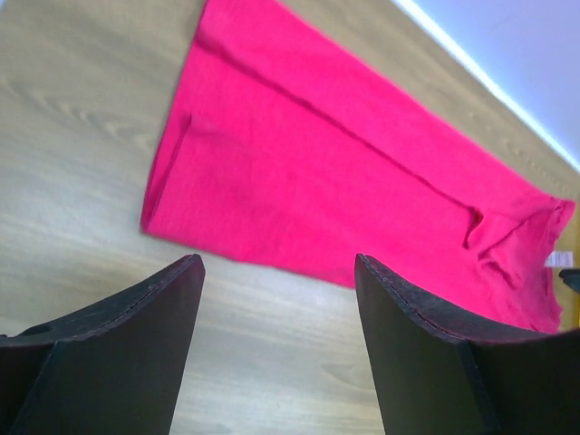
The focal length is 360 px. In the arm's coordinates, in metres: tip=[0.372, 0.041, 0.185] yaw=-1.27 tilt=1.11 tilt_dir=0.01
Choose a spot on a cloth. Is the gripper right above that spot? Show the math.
Cloth: pixel (296, 163)
Where the gripper would land: (184, 268)
Error right in the image: about 0.105 m
Error up in the image: about 0.106 m
Image right, in the arm's axes = (cos(yaw), sin(yaw)) = (cos(-1.27), sin(-1.27)) = (0.296, -0.955)
Image up, in the arm's axes = (-sin(yaw), cos(yaw)) = (0.955, 0.296)
Move = error right * image right + error up * image up = 0.105 * (0.296, -0.955) + 0.106 * (0.955, 0.296) = (0.132, -0.069) m
Target = tip + move = (0.372, 0.041) + (0.132, -0.069) = (0.504, -0.028) m
Length of the move = sqrt(0.132^2 + (-0.069)^2) = 0.149 m
Lined up (within 0.02 m)? 0.149 >= 0.02, so no
